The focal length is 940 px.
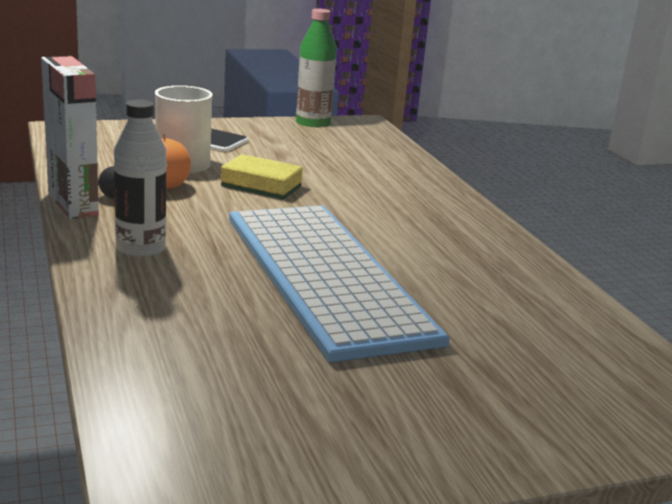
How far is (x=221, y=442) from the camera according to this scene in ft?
2.534

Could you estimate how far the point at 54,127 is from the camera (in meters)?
1.159

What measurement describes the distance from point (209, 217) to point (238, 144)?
0.965 feet

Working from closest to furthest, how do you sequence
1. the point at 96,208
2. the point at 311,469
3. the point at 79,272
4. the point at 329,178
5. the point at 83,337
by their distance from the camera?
the point at 311,469, the point at 83,337, the point at 79,272, the point at 96,208, the point at 329,178

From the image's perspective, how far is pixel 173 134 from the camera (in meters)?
1.323

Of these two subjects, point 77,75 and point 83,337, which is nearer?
point 83,337

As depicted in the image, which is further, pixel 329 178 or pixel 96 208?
pixel 329 178

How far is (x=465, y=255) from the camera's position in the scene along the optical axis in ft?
3.803

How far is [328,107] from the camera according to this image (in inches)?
63.00

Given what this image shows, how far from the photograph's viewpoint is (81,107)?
3.659 feet

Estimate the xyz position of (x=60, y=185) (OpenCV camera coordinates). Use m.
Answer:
(-0.347, -0.084, 1.177)

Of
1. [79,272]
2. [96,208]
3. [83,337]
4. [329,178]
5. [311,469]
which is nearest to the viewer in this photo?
[311,469]

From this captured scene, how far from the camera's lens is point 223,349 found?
0.907 m

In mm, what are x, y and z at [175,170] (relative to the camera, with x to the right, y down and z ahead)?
(-215, -109, 1250)

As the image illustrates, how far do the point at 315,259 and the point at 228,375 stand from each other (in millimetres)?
247

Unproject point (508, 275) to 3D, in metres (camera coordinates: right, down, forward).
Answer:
(0.206, 0.028, 1.117)

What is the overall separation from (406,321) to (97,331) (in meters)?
0.309

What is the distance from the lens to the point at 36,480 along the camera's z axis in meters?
1.826

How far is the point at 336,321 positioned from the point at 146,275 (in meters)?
0.233

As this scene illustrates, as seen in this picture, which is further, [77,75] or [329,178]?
[329,178]

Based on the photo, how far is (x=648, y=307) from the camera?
2.745 metres

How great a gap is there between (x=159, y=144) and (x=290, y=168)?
296 mm

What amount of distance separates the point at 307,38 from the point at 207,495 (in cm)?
100.6
